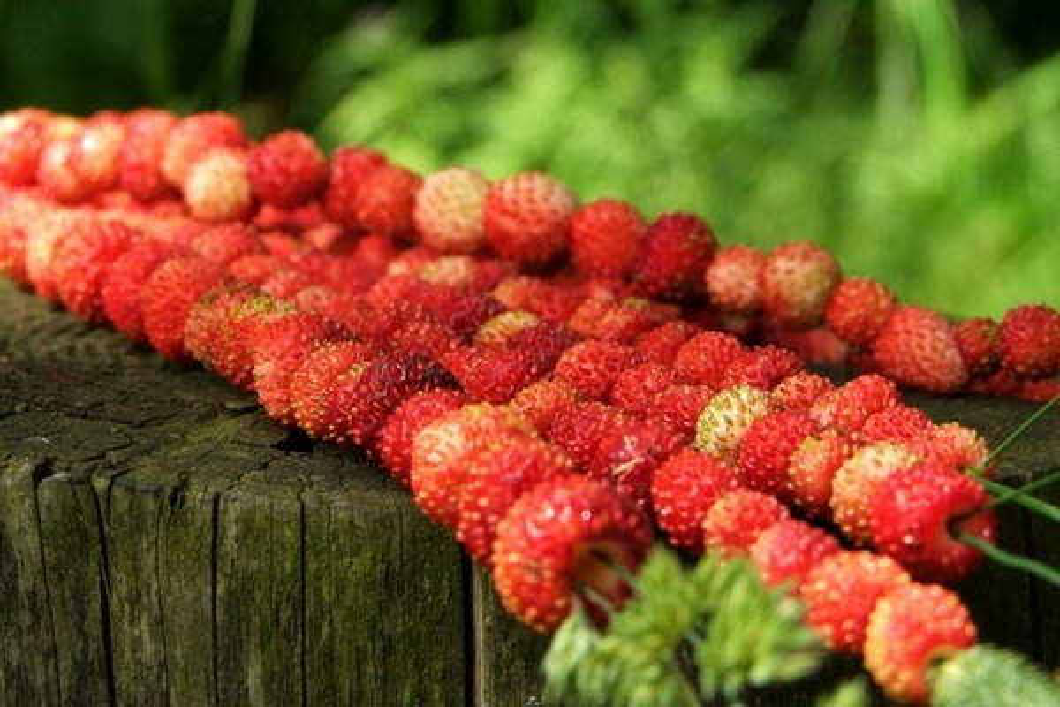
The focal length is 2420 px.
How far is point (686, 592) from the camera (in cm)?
18.1
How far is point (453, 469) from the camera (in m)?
0.21
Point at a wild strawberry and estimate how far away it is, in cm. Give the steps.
Pixel: (566, 548)
Edge pixels: (500, 596), (629, 502)
Apparent span = sqrt((629 - 500)^2 + (596 - 502)^2) = 160 px
Actual span ≈ 1.3 cm
Depth = focal length * actual span / apparent span = 2420 * 1.3 / 160 = 19.7 cm
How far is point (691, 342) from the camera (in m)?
0.25
